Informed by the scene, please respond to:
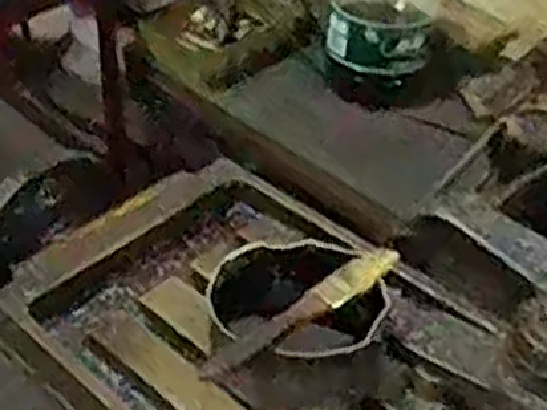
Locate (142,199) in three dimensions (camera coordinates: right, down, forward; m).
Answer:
(-0.104, -0.004, 0.738)

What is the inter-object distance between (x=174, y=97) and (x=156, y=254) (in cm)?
115.3

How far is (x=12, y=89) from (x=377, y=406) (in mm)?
1950

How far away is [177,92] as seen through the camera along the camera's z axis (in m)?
1.844

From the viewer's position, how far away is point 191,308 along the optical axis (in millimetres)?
668

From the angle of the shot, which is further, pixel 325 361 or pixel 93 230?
pixel 93 230

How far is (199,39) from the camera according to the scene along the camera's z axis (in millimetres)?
1767

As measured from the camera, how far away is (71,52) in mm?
2471

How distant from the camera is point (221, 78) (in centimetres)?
177.6

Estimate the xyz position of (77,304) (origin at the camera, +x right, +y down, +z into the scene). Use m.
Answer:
(-0.146, 0.074, 0.686)

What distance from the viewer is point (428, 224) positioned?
0.734m

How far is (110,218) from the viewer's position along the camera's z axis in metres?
0.721

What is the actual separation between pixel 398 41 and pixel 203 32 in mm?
374

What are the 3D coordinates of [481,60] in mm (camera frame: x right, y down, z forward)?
(357, -255, 1716)

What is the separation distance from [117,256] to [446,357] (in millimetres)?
256

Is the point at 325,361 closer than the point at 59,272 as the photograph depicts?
Yes

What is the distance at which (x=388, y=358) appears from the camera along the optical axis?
1.981 feet

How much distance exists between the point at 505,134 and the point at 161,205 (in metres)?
0.324

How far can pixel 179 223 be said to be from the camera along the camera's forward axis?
74.2cm

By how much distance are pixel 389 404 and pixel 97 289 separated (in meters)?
0.241
